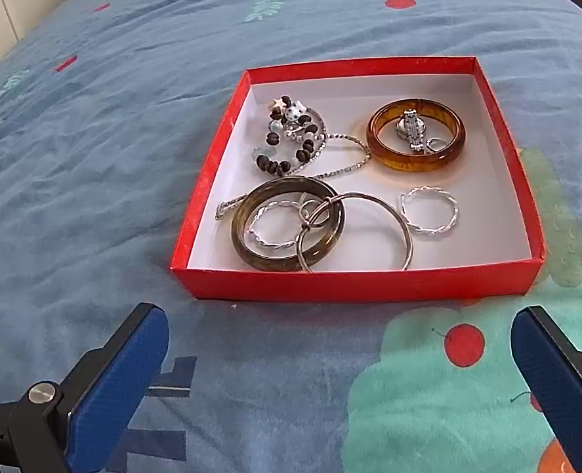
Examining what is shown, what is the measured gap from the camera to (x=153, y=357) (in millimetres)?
105

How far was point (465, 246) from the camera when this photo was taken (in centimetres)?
22.7

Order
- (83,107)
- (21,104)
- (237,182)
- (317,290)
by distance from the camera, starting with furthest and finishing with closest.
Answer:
(21,104) → (83,107) → (237,182) → (317,290)

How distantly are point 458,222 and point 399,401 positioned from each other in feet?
0.39

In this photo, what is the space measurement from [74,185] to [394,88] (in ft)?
1.01

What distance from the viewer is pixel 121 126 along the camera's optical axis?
388 millimetres

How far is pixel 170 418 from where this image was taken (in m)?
0.20

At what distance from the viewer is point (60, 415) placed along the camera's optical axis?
0.07 metres

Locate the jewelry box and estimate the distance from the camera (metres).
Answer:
(517, 169), 0.215 metres

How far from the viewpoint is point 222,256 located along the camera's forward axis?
0.26m

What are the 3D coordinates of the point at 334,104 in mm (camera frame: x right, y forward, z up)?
(37, 335, 114)

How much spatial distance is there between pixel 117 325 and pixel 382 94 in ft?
0.91

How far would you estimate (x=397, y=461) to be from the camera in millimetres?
164

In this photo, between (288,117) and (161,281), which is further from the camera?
(288,117)

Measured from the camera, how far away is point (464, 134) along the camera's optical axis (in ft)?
0.89

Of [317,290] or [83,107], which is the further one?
[83,107]

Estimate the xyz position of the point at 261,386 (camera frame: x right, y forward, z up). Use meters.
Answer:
(-0.017, 0.200, -0.078)

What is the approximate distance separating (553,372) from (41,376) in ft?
0.94
